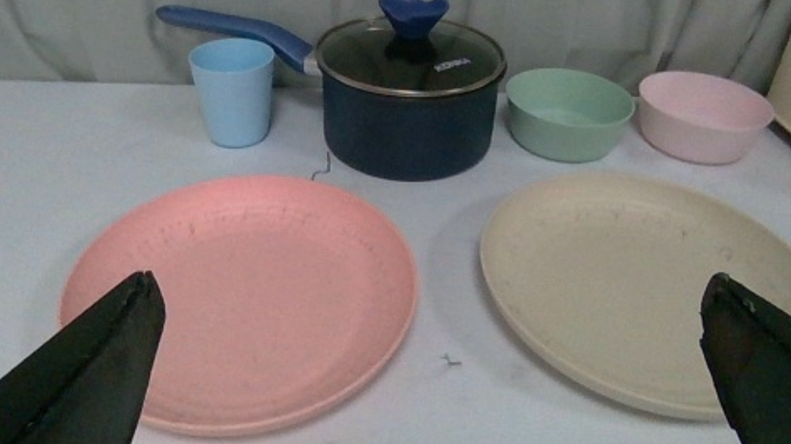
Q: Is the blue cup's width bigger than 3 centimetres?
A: yes
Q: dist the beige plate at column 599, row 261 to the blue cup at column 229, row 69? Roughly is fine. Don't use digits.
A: thirty-seven centimetres
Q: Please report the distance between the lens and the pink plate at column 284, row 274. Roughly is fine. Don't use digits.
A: forty-seven centimetres
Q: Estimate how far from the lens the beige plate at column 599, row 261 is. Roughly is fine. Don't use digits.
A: forty-nine centimetres
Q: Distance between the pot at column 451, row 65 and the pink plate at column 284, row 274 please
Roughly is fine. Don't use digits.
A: twenty-two centimetres
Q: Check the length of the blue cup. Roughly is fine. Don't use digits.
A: ten centimetres
